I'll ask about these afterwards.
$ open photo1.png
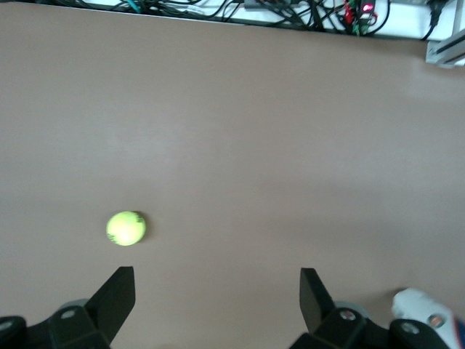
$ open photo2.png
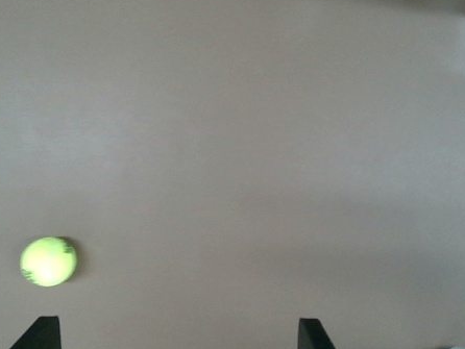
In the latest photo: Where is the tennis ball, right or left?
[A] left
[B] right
A
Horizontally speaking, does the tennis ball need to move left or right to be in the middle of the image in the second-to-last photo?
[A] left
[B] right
B
